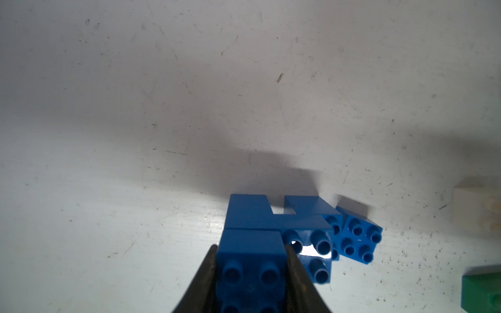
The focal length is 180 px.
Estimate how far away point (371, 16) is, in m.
0.14
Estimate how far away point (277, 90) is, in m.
0.15
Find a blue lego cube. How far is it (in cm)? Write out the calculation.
Pixel: (251, 258)
Edges: (216, 270), (285, 271)
Apparent span = sqrt((285 - 216)^2 + (271 - 270)^2) = 69 px
Physical span: about 3.0 cm
Distance = focal length * physical span / apparent span = 180 * 3.0 / 69 = 7.8 cm
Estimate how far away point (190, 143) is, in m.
0.15
